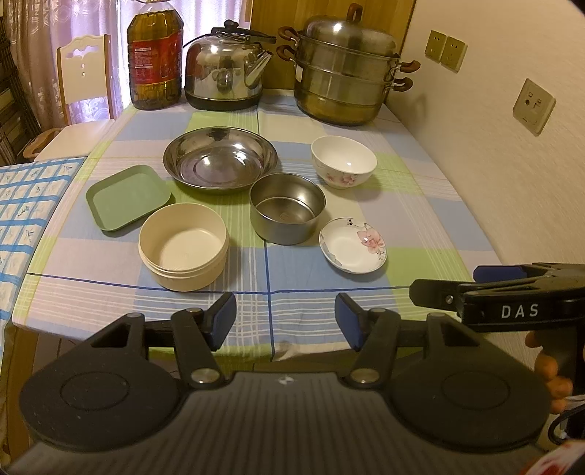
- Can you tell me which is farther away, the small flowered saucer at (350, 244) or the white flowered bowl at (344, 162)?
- the white flowered bowl
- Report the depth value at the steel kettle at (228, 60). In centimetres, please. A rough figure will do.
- 58 cm
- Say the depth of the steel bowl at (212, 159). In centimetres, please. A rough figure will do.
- 51 cm
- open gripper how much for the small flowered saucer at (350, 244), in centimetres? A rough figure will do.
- 11 cm
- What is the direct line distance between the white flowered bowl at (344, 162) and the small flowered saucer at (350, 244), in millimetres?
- 187 mm
